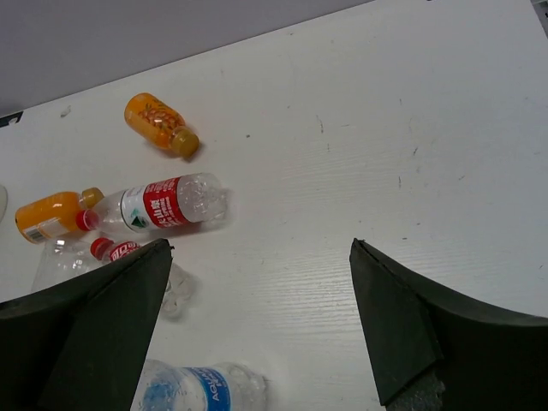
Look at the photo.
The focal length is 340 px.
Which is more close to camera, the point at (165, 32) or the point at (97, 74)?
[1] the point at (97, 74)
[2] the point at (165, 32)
[2]

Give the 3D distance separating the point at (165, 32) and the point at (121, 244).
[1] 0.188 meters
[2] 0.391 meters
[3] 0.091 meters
[2]

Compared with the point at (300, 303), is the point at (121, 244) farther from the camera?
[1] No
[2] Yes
[2]

